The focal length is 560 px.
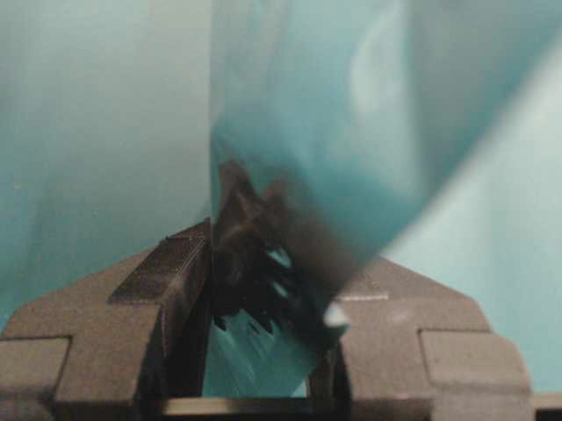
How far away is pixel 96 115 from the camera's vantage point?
0.194 meters

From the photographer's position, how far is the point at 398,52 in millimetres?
194

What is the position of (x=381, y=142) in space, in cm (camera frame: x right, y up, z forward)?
(3.8, 2.2, 18.9)

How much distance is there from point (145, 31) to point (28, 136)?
0.193 feet

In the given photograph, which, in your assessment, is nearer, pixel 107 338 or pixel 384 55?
pixel 107 338

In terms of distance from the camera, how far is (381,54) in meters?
0.195

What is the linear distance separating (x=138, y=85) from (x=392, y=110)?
0.090 metres

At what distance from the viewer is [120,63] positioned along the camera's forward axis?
0.669ft

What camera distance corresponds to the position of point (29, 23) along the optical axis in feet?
0.679

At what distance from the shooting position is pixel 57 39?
0.206 m

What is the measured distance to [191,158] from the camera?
18.9 centimetres

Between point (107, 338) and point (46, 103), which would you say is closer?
point (107, 338)

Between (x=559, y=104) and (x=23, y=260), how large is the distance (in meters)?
0.200

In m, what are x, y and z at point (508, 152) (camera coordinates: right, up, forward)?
(0.087, 0.020, 0.203)

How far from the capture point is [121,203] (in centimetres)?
18.2

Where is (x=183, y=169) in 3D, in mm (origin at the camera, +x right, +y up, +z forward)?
(-29, 12, 187)

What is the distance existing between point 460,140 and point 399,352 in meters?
0.142

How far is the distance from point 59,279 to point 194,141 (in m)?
0.063

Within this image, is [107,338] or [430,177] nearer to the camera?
[107,338]

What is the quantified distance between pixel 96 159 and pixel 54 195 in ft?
0.060

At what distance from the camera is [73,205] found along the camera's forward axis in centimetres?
18.0
